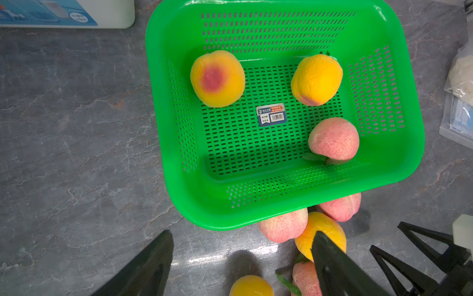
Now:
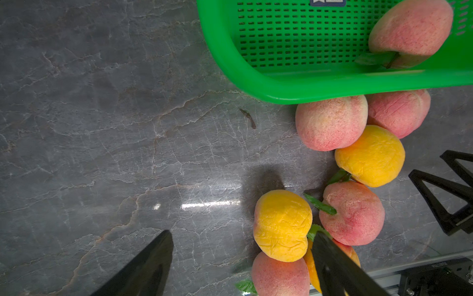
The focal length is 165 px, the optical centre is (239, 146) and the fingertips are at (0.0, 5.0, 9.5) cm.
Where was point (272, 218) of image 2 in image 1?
out of view
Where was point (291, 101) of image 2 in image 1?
[235, 227]
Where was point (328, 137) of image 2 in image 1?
[276, 235]
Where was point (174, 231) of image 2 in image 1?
out of view
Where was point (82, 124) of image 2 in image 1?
[89, 237]
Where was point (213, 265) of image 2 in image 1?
out of view
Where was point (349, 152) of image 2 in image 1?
[301, 239]
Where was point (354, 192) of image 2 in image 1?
[311, 275]
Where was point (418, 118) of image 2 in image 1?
[352, 207]
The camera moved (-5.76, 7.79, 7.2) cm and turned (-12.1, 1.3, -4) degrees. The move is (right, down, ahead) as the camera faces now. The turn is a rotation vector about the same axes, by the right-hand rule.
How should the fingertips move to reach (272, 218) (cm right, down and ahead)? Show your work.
Same point in image 1: out of view, so can't triangulate
Depth by eye ≈ 18.6 cm
Right of the camera ≈ 3.7 cm
Down from the camera ≈ 7.6 cm
Offset = (right, down, depth) − fingertips = (3.7, 7.6, 18.6) − (0.0, 5.0, 9.5) = (3.7, 2.6, 9.1) cm
Between the fingers? no
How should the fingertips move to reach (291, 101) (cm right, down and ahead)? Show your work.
Same point in image 1: (235, 227)
Lens distortion: small, but non-square pixels can throw off triangulation
Depth by eye ≈ 12.9 cm
Right of the camera ≈ 4.0 cm
Down from the camera ≈ -3.3 cm
Offset = (right, down, depth) − fingertips = (4.0, -3.3, 12.9) − (0.0, 5.0, 9.5) = (4.0, -8.3, 3.4) cm
Between the fingers? no
